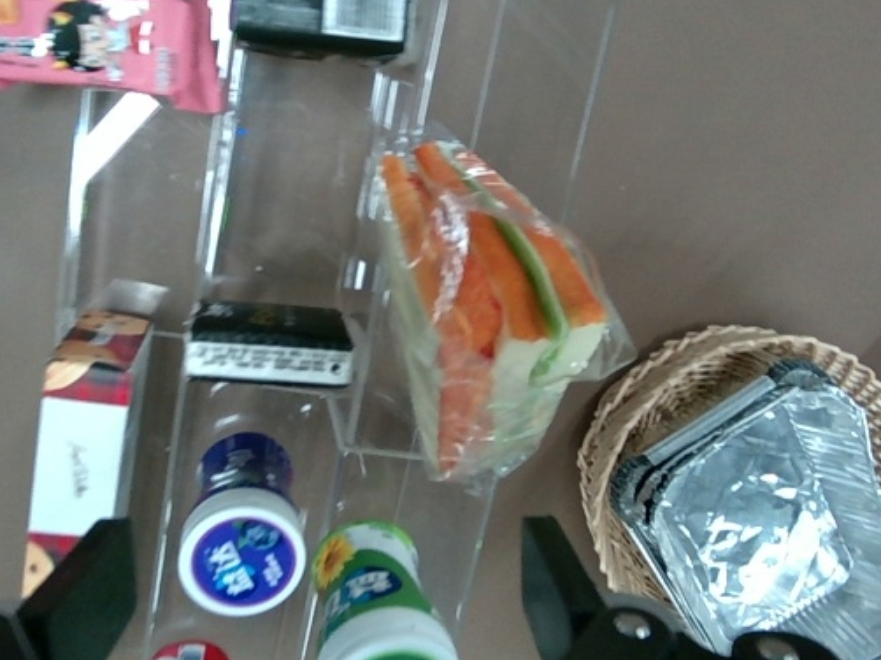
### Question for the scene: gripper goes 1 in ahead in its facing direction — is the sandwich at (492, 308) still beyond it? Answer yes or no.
yes

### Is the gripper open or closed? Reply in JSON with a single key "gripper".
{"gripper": "open"}

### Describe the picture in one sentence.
Seen from above, a wrapped sandwich, small boxes, plastic tubs and a pink packet sit on or around a clear plastic rack, with a wicker basket of silvery packets to the right and dark gripper fingers at the bottom.

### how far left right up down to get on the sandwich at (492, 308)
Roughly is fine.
right by 2 in, then up by 2 in

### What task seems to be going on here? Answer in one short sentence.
The gripper seems to be picking up or sorting packaged snacks.

